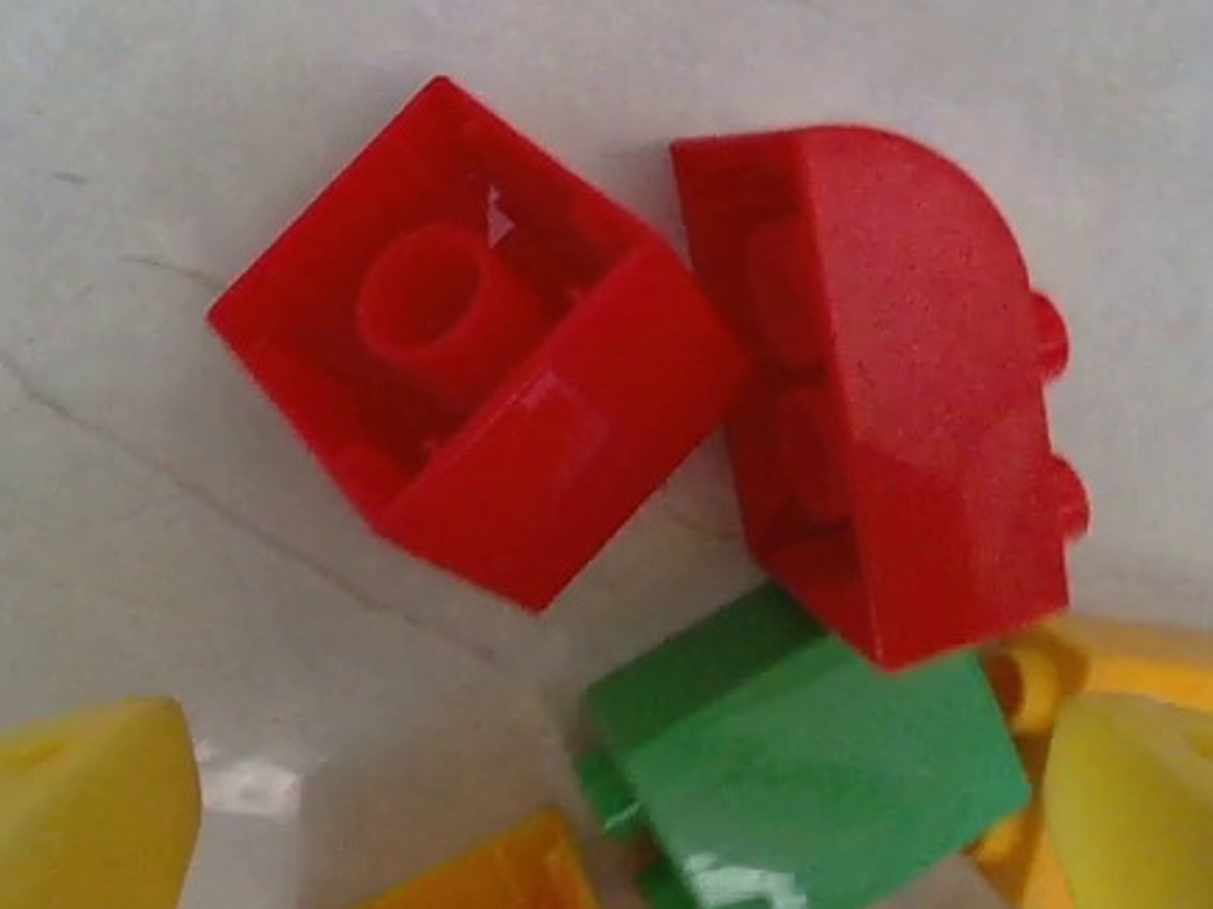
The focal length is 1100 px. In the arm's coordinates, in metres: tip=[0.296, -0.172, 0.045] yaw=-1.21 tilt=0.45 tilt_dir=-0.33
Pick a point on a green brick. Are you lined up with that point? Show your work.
Green brick: pixel (796, 770)
Where the gripper would land: (546, 641)
Error right in the image ≈ 0.023 m
Error up in the image ≈ -0.011 m
Image right, in the arm's axes = (cos(yaw), sin(yaw)) = (cos(-1.21), sin(-1.21)) = (0.353, -0.936)
Image up, in the arm's axes = (-sin(yaw), cos(yaw)) = (0.936, 0.353)
Move = error right * image right + error up * image up = 0.023 * (0.353, -0.936) + (-0.011) * (0.936, 0.353) = (-0.002, -0.025) m
New position = tip + move = (0.296, -0.172) + (-0.002, -0.025) = (0.294, -0.197) m
Distance to move = sqrt((-0.002)^2 + (-0.025)^2) = 0.025 m
Lined up (within 0.02 m)? 0.025 >= 0.02, so no
